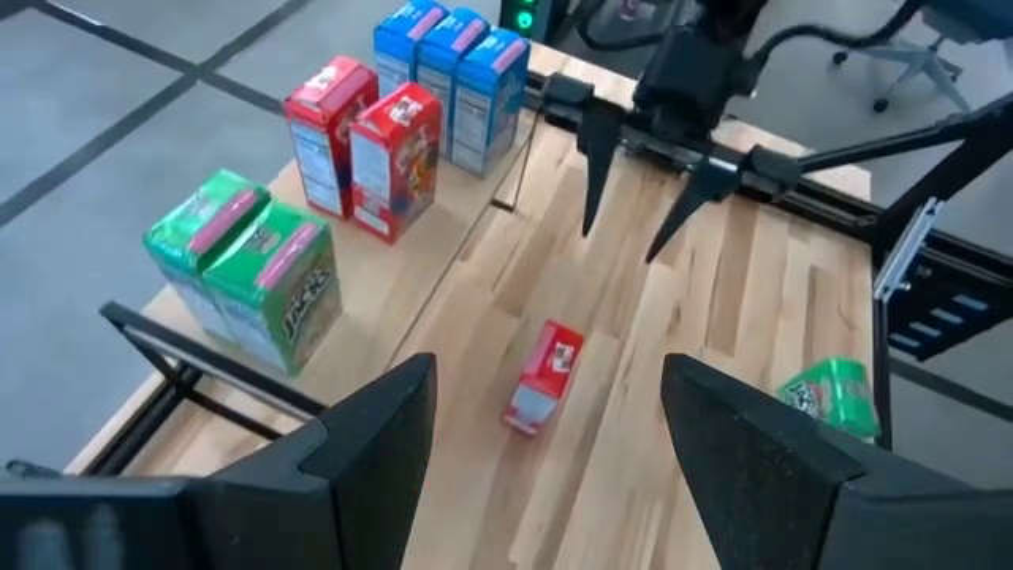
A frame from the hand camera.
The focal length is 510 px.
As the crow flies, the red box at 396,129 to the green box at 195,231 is 15.7 centimeters.
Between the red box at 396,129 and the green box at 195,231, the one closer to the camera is the green box.
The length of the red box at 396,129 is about 13.2 centimeters.
